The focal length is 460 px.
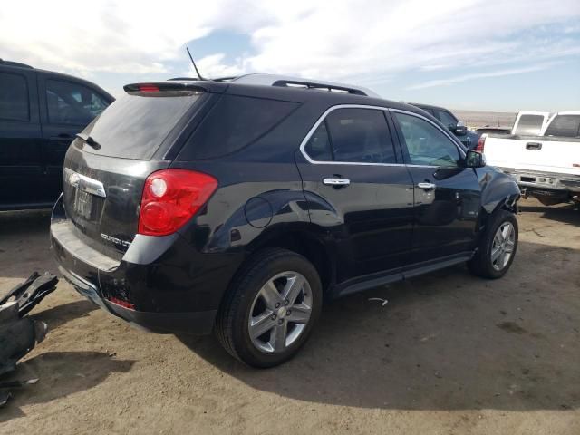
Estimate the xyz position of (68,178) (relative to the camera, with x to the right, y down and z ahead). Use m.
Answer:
(-1.55, -0.28, 3.20)

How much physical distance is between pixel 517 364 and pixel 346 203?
163cm

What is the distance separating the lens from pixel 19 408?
2.47 m

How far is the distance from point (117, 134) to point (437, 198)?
8.53ft

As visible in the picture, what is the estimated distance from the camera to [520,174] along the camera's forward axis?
25.7 ft

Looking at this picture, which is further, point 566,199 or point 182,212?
point 566,199

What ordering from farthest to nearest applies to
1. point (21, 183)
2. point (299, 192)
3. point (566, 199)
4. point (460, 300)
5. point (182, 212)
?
point (566, 199) → point (21, 183) → point (460, 300) → point (299, 192) → point (182, 212)

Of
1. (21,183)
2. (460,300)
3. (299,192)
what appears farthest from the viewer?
(21,183)

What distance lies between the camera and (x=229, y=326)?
2.70 metres

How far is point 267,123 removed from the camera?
288 centimetres

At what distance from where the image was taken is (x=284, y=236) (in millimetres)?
2984

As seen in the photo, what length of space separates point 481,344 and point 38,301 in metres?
3.28

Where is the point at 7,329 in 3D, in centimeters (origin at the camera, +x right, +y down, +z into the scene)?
(-171, 68, 278)

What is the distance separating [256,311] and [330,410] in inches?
28.8

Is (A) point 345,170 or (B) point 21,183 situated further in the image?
(B) point 21,183

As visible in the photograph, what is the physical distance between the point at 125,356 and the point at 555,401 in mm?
2709

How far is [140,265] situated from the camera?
7.94ft

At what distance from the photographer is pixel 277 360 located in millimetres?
2979

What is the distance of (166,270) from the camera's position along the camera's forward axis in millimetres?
2434

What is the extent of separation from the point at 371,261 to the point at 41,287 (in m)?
2.44

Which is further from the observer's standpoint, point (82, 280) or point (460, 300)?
point (460, 300)

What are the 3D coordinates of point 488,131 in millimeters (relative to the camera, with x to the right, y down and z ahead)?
(5406, -2327, 12477)

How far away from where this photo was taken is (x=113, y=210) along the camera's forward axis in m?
2.62
